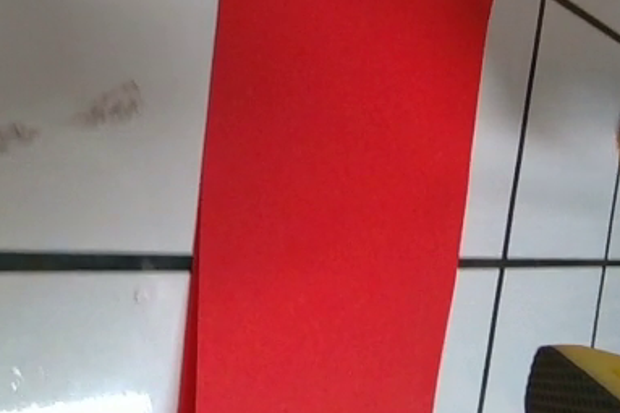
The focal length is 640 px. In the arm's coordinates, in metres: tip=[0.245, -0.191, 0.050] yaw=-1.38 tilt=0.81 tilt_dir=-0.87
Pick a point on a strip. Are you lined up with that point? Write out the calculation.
Strip: pixel (339, 153)
Going straight down, the gripper lands at: (108, 299)
Offset right in the image ≈ 0.066 m
Offset up in the image ≈ 0.024 m
Image right, in the arm's axes = (cos(yaw), sin(yaw)) = (cos(-1.38), sin(-1.38)) = (0.190, -0.982)
Image up, in the arm's axes = (-sin(yaw), cos(yaw)) = (0.982, 0.190)
Move = offset right × image right + offset up × image up = 0.066 × (0.190, -0.982) + 0.024 × (0.982, 0.190) = (0.036, -0.060) m
Target = tip + move = (0.245, -0.191) + (0.036, -0.060) = (0.281, -0.251) m
Length of the move = √(0.036² + (-0.060)²) = 0.070 m
Lined up (within 0.02 m)? 0.070 ≥ 0.02, so no
